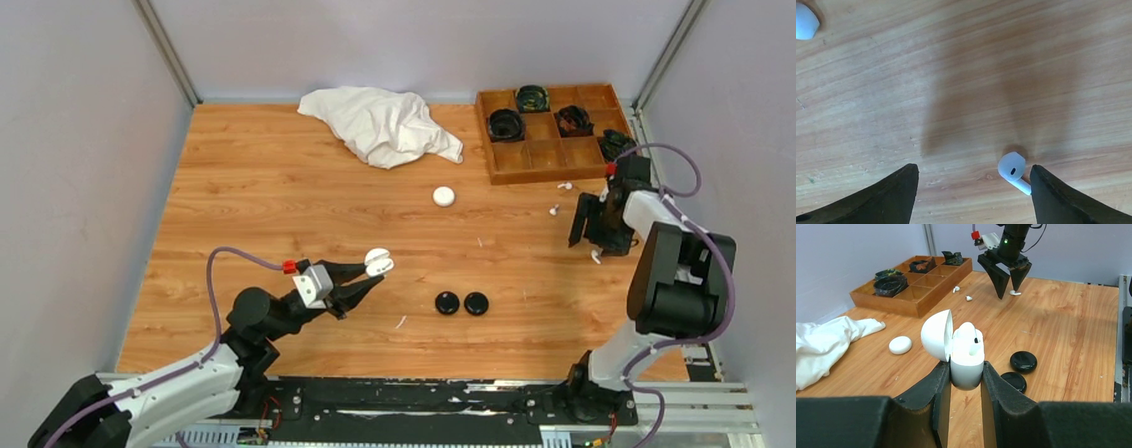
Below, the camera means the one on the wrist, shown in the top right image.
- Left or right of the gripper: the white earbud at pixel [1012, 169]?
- Right, I think.
